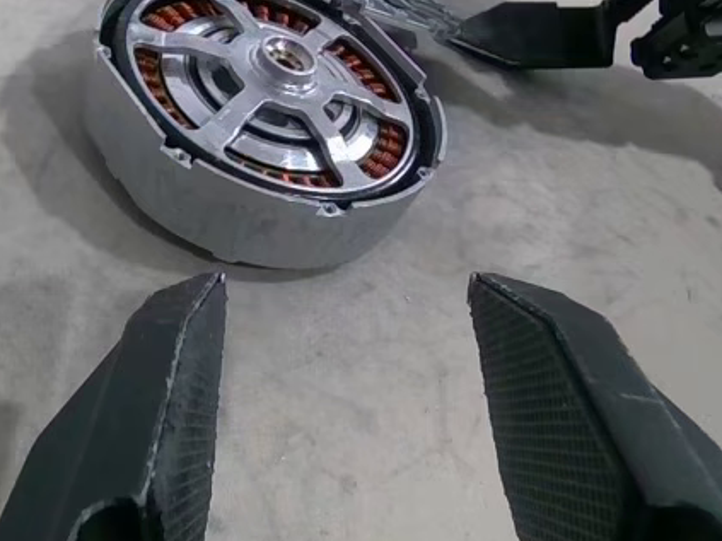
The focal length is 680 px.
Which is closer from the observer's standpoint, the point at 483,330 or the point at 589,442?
the point at 589,442

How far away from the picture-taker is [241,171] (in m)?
0.144

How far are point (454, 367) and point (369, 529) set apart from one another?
0.052m

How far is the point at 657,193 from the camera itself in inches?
10.72

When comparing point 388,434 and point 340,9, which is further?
point 340,9

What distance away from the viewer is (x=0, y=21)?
16.9 centimetres

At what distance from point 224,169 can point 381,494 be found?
0.254 ft

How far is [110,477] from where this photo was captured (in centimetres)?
6.1

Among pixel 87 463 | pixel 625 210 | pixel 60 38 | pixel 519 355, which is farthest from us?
pixel 625 210

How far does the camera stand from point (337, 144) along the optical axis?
0.546 feet

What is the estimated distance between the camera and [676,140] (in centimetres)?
30.9

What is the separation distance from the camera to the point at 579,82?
0.302m

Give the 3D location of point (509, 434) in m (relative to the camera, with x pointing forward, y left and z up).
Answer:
(0.097, -0.020, -0.023)

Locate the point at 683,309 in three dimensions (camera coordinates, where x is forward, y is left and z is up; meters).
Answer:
(0.233, -0.106, -0.013)

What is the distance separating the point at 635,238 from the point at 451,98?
82 mm

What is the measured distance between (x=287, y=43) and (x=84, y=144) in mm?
61

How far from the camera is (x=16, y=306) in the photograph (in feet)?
0.419

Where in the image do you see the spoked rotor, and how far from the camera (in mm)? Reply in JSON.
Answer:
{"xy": [280, 86], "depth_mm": 166}
